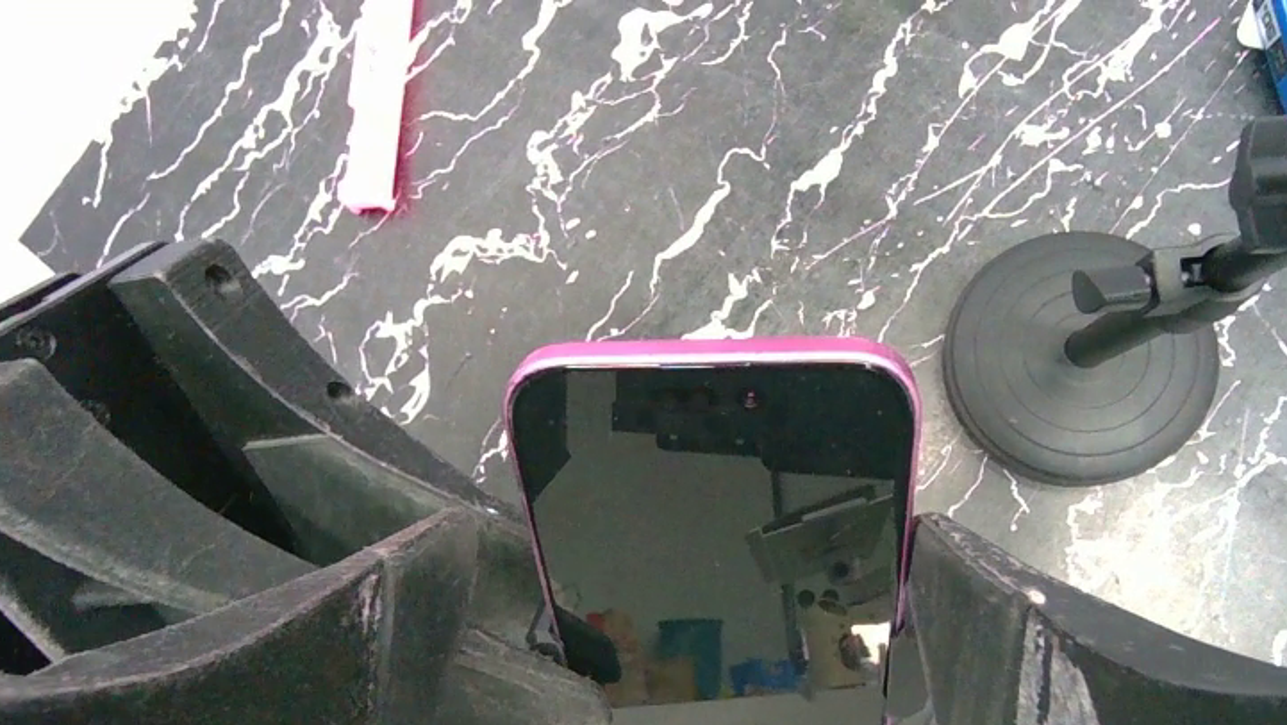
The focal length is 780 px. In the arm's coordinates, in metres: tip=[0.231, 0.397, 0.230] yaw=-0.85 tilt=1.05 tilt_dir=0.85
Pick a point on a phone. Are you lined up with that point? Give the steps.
Phone: at (713, 454)
Spot straight below the gripper: (687, 528)
Offset right in the picture ≈ 0.008 m
Offset up in the picture ≈ 0.012 m
Picture right, in the arm's axes = (cos(yaw), sin(yaw)) = (cos(-0.85), sin(-0.85)) = (0.660, -0.751)
Picture up, in the arm's axes = (-sin(yaw), cos(yaw)) = (0.751, 0.660)
Move = offset right × picture right + offset up × picture up = 0.008 × (0.660, -0.751) + 0.012 × (0.751, 0.660) = (0.014, 0.002) m
New position = tip + move = (0.231, 0.397) + (0.014, 0.002) = (0.245, 0.399) m
Length of the move = √(0.014² + 0.002²) = 0.014 m
Lined up (within 0.02 m)? 0.014 < 0.02, so yes
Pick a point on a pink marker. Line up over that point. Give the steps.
Pink marker: at (382, 43)
Spot straight below the gripper: (687, 528)
Offset right in the picture ≈ -0.221 m
Offset up in the picture ≈ 0.276 m
Picture right, in the arm's axes = (cos(yaw), sin(yaw)) = (cos(-0.85), sin(-0.85)) = (0.660, -0.751)
Picture up, in the arm's axes = (-sin(yaw), cos(yaw)) = (0.751, 0.660)
Move = offset right × picture right + offset up × picture up = -0.221 × (0.660, -0.751) + 0.276 × (0.751, 0.660) = (0.061, 0.348) m
New position = tip + move = (0.231, 0.397) + (0.061, 0.348) = (0.292, 0.745) m
Length of the move = √(0.061² + 0.348²) = 0.353 m
Already lined up (within 0.02 m)? 0.353 ≥ 0.02, so no
